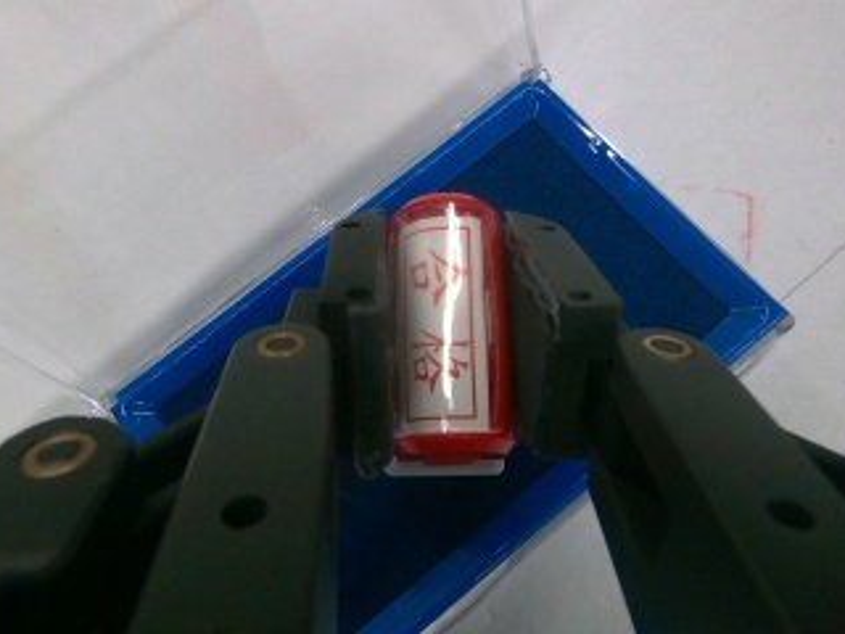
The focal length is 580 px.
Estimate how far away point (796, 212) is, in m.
0.146
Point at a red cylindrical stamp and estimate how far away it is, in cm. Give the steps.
Location: (444, 231)
Edge pixels: (446, 193), (454, 468)
Apparent size = √((454 − 446)² + (468 − 193)²) = 275 px
Physical size ≈ 5.0 cm
Depth = focal length × physical size ÷ apparent size = 580 × 5.0 ÷ 275 = 10.5 cm
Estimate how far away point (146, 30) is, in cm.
18.1
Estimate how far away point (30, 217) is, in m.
0.167
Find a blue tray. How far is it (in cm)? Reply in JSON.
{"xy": [434, 529], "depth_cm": 12.1}
